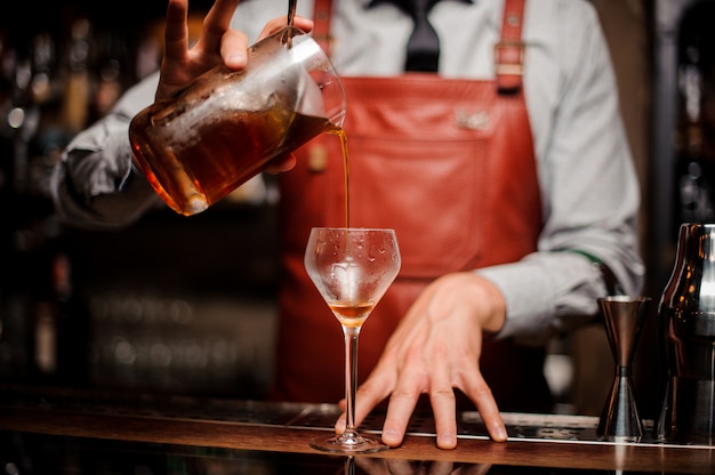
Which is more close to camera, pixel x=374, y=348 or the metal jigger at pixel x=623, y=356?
The metal jigger at pixel x=623, y=356.

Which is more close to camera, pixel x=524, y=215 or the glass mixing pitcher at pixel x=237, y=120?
The glass mixing pitcher at pixel x=237, y=120.

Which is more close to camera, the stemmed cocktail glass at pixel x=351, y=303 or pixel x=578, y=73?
The stemmed cocktail glass at pixel x=351, y=303.

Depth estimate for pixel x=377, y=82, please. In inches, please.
57.5 inches.

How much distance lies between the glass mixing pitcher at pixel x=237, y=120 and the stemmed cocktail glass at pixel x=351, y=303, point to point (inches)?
6.6 inches.

